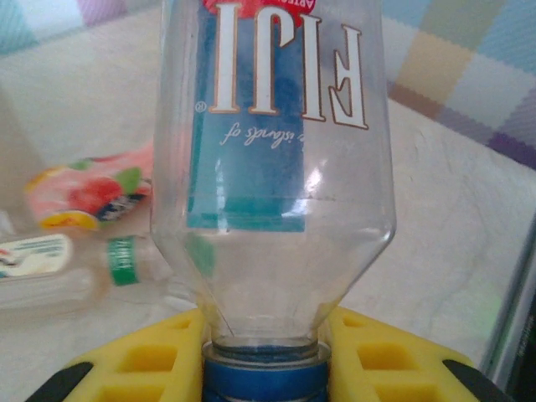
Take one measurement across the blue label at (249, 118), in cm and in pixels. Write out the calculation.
Actual span ≈ 2.3 cm
Edges: (194, 116), (302, 121)
Span in pixels = √((302 - 194)² + (121 - 116)²) = 108 px
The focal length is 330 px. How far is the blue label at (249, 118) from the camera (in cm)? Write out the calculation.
Depth = focal length × actual span / span in pixels = 330 × 2.3 / 108 = 7.0 cm
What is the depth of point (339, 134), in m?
0.07
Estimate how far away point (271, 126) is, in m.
0.07
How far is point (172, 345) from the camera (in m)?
0.07
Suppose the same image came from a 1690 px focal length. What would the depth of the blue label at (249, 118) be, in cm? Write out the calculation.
Depth = focal length × actual span / span in pixels = 1690 × 2.3 / 108 = 36.0 cm
